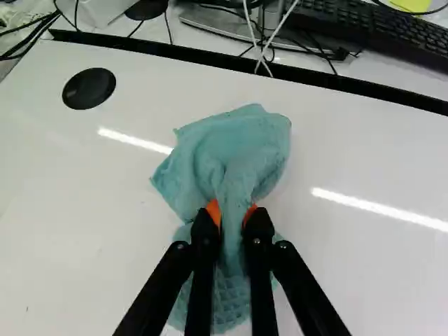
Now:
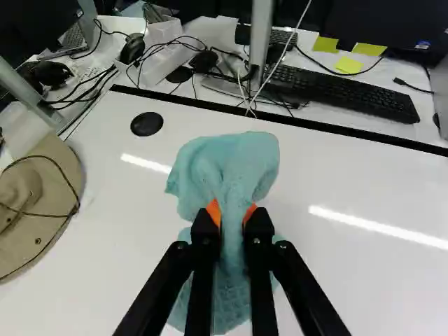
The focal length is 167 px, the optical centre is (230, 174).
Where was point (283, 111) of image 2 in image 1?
[318, 64]
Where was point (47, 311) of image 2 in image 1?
out of view
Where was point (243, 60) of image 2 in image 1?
out of view
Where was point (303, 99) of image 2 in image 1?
[353, 44]
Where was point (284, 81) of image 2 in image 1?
[322, 11]
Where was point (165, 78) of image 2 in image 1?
[124, 13]
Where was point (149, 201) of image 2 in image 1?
[83, 231]
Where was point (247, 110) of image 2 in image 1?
[258, 64]
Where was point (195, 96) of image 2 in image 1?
[170, 40]
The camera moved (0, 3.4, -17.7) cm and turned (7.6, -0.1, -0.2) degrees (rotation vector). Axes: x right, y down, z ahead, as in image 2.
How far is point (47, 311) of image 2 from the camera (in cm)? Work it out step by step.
Same point in image 1: out of view, so can't triangulate
Depth by eye ≈ 27.6 cm
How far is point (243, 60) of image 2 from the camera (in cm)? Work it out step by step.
Same point in image 1: out of view, so can't triangulate
Depth by eye ≈ 56.8 cm
